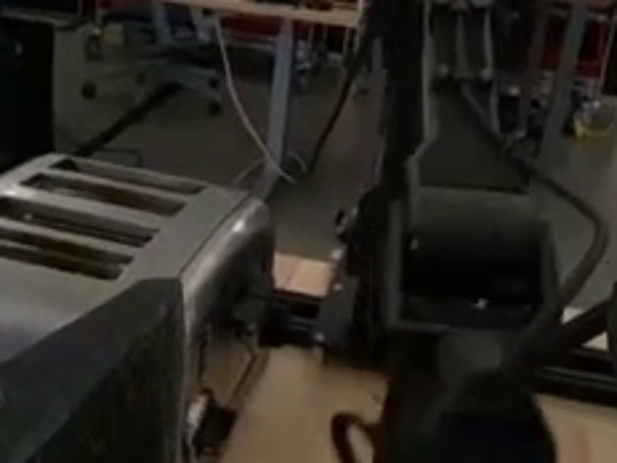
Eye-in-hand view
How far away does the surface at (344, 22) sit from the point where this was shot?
2.81 metres
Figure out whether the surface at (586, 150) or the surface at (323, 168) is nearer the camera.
the surface at (323, 168)
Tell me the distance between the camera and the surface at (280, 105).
3.33 metres
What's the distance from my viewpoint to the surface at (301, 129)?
3.82 metres
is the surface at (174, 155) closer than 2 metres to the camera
no
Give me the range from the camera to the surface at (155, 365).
0.09 metres
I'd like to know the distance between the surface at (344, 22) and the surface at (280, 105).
0.60 metres
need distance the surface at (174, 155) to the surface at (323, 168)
0.61 metres
